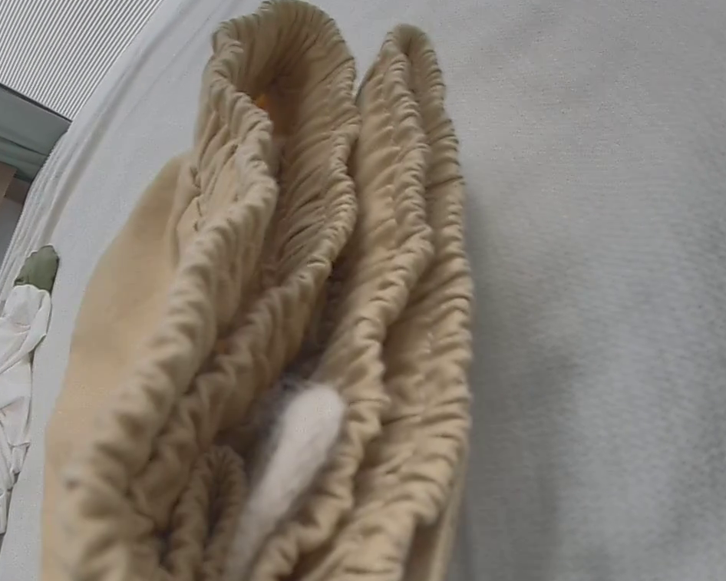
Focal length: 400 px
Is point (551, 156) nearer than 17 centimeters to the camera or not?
yep

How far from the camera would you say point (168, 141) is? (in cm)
29.3 centimeters

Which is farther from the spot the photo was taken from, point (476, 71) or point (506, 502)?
point (476, 71)

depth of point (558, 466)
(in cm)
8.2 centimeters

